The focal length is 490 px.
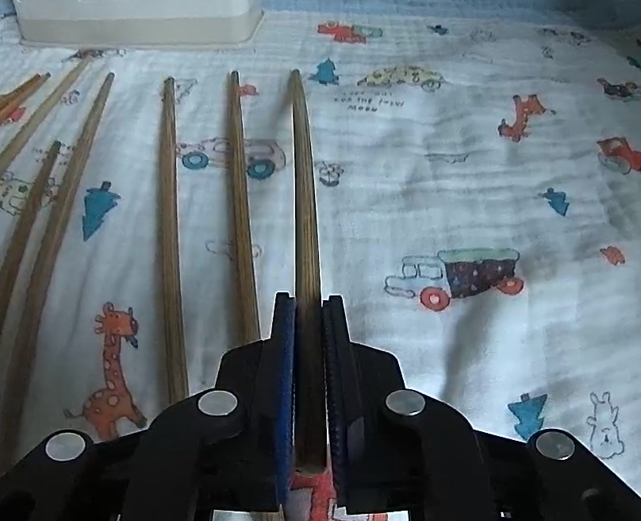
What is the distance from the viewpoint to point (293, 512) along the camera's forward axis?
128 mm

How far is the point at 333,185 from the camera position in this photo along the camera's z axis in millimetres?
215

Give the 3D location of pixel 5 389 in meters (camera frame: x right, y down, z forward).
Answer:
(-0.110, 0.050, 0.144)

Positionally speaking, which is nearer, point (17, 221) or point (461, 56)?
point (17, 221)

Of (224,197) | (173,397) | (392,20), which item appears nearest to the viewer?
(173,397)

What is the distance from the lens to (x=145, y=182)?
21.1cm

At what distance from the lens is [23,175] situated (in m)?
0.209

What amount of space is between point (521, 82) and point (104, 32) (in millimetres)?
280

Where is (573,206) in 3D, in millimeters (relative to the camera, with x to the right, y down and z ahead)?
(122, -22, 212)

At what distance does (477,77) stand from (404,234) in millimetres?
142

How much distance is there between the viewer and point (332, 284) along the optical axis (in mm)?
182

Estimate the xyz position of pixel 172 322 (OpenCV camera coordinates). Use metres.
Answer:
(-0.052, 0.023, 0.167)

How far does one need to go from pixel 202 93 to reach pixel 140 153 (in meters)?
0.060

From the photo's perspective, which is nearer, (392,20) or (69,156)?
(69,156)

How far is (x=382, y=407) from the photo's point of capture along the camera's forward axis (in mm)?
85

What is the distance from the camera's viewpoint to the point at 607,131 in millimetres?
252

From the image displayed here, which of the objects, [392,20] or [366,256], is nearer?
[366,256]

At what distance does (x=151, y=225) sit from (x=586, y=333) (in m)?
0.180

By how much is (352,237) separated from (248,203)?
0.047m

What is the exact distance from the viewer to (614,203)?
214 mm

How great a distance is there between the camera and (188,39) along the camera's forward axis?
28.6cm

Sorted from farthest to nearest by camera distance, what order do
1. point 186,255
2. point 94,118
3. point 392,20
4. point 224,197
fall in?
point 392,20
point 94,118
point 224,197
point 186,255
